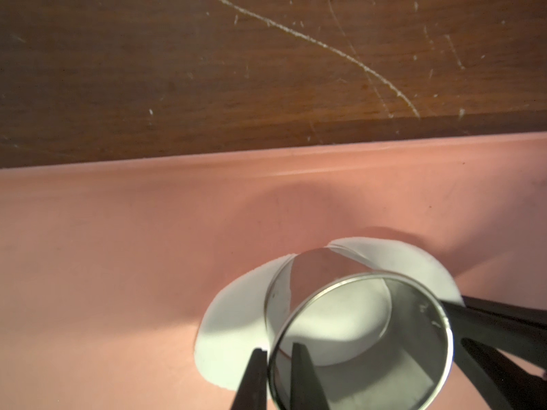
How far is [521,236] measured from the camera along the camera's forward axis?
140 millimetres

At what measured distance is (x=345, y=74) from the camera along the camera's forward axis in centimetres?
11.2

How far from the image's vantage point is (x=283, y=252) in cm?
11.4

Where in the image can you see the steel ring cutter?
(411, 319)

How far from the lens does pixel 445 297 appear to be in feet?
0.38

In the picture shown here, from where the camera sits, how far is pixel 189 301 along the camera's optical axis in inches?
4.28

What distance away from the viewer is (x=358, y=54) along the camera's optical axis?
4.40 inches

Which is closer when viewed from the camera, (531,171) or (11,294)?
(11,294)

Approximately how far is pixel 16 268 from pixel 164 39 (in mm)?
110

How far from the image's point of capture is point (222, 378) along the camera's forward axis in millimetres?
115

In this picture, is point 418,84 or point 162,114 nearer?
point 162,114

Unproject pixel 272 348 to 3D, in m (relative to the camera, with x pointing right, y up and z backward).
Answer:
(0.000, -0.052, -0.086)

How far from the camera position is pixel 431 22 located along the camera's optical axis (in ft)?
0.38

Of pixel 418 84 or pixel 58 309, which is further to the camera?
pixel 418 84

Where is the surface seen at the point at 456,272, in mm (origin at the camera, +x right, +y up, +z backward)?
(106, -37, -135)

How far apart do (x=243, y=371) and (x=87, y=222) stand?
3.96 inches

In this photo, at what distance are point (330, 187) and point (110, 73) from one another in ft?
0.34

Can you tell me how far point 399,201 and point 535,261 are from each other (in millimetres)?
104
